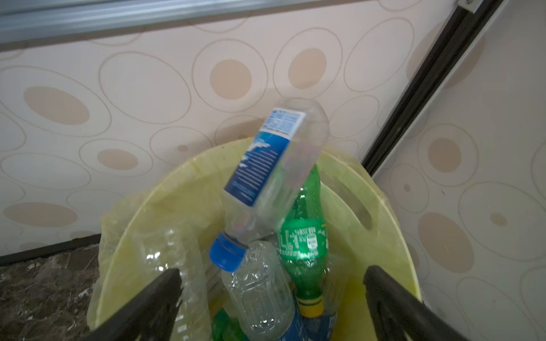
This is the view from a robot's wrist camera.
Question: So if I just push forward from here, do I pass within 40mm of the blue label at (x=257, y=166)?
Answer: yes

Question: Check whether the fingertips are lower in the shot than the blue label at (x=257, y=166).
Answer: yes

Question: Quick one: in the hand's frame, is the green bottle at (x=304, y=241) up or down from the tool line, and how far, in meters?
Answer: down by 0.069m

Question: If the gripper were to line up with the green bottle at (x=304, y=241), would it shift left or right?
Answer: right

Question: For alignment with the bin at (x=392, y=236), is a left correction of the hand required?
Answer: no

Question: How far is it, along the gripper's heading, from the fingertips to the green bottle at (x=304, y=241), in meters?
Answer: roughly 0.087m

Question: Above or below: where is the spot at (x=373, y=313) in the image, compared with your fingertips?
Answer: below

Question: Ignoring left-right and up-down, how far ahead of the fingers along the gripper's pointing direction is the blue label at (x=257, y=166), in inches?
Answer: roughly 3.7in

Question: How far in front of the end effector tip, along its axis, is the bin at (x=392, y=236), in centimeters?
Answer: roughly 7.0cm

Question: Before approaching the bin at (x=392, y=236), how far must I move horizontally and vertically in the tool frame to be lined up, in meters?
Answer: right by 0.114m and down by 0.046m

